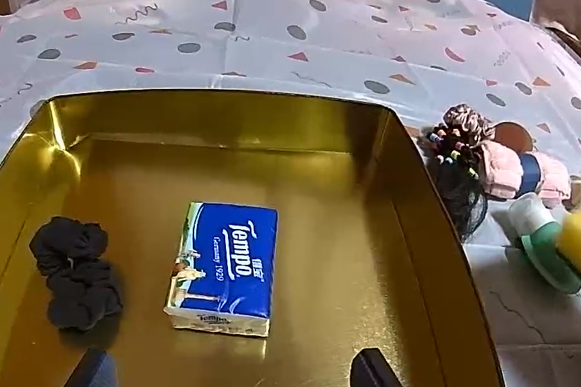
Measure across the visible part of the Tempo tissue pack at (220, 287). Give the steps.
Physical span ~ 7.4 cm
Endpoints: (215, 332), (230, 204)
Span in the image = sqrt((230 - 215)**2 + (332 - 204)**2) = 129 px
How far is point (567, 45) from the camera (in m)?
0.841
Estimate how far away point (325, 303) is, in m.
0.248
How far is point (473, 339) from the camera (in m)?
0.193
